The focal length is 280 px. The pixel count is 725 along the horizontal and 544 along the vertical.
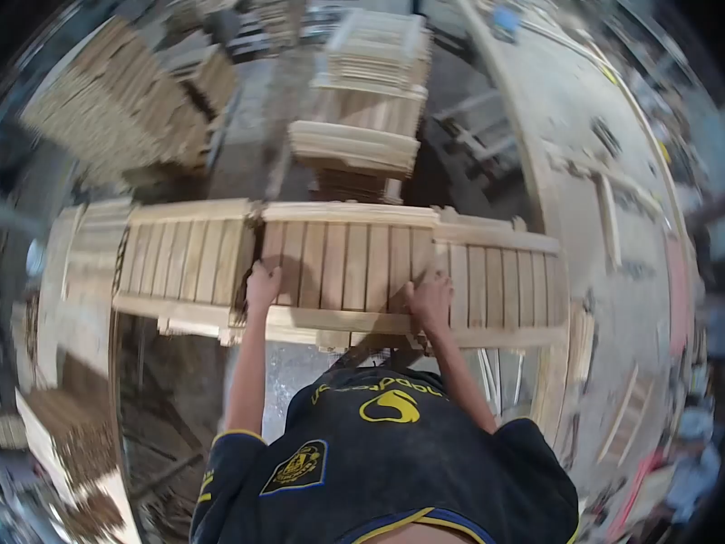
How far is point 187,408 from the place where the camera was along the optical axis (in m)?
1.224

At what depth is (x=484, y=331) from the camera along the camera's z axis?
0.626 meters

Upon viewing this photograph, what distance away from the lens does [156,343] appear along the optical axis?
1.387 meters

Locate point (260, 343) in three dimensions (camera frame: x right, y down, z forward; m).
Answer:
(-0.191, 0.135, 0.485)

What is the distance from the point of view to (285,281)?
2.076 ft

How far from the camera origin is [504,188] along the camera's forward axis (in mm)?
1541

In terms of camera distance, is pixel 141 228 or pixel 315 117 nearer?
pixel 141 228

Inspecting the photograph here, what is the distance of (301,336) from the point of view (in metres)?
0.775

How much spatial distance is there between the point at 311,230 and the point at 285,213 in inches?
3.22

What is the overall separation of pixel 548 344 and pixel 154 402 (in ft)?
6.377

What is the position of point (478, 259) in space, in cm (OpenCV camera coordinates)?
(29.5, -3.3, 66.2)

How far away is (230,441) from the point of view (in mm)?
287

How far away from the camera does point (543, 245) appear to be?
0.680 m

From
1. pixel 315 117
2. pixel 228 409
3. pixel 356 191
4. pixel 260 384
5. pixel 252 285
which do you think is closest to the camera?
pixel 228 409

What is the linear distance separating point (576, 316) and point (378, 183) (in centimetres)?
91.1

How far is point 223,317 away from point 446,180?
155.1cm

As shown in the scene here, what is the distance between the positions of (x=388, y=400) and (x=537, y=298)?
22.07 inches

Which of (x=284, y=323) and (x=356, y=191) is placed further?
(x=356, y=191)

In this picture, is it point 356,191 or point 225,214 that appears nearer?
point 225,214

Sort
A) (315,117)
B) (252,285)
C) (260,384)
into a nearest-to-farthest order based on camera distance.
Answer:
1. (260,384)
2. (252,285)
3. (315,117)

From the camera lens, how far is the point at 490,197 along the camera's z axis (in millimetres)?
1540

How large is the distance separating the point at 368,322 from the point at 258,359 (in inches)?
9.90

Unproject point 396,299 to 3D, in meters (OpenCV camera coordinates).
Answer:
(0.076, 0.061, 0.622)
